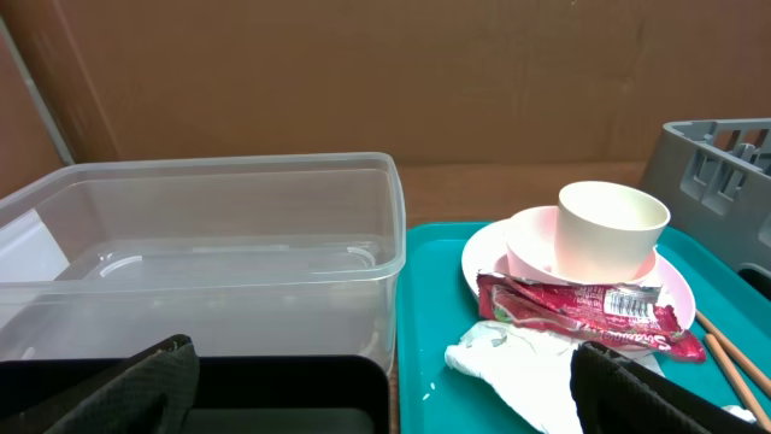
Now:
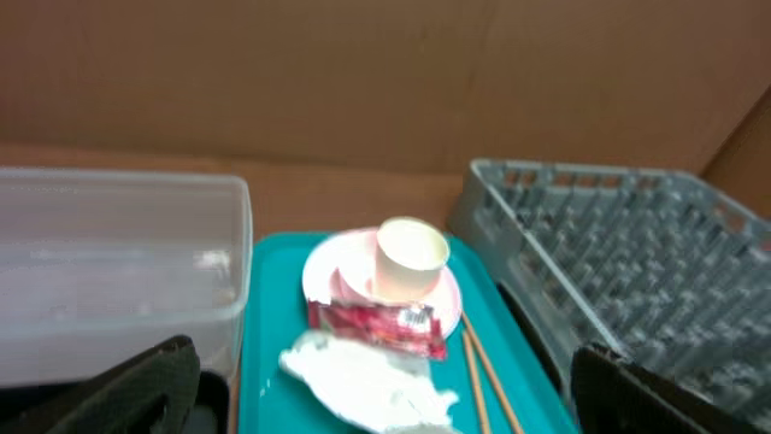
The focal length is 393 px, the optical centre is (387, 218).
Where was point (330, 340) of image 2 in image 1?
[511, 333]
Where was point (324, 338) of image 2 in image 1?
[502, 330]
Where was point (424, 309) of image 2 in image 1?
[645, 290]
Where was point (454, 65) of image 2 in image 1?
[618, 18]
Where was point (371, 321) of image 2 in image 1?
[567, 304]
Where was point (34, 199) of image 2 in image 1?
[194, 191]
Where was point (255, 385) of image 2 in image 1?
[417, 388]
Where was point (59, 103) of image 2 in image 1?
[221, 127]
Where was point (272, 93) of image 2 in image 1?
[408, 87]
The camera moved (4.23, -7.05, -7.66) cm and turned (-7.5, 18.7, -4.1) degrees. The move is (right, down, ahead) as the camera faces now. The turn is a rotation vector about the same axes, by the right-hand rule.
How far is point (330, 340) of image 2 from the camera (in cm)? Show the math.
Same point in image 1: (511, 333)
Lens distortion: small
Corrected for the turn = (511, 333) rotated by (7.5, -18.7, 4.1) degrees = (371, 278)
Shift in y = 278 - 340 = -62 px
Pixels from centre = 278 - 218 = 60 px
Depth = (focal length * move down - pixels from centre * move ahead) / shift = (393 * (-7.05) - 60 * (-7.66)) / (-62) = (-2770.65 - (-459.6)) / (-62) = -2311.05 / (-62) = 37.3 cm
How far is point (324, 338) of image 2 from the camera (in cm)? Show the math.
Same point in image 1: (502, 330)
Lens distortion: small
Corrected for the turn = (502, 330) rotated by (7.5, -18.7, 4.1) degrees = (363, 276)
Shift in y = 276 - 338 = -62 px
Pixels from centre = 276 - 218 = 58 px
Depth = (focal length * move down - pixels from centre * move ahead) / shift = (393 * (-7.05) - 58 * (-7.66)) / (-62) = (-2770.65 - (-444.28)) / (-62) = -2326.37 / (-62) = 37.5 cm
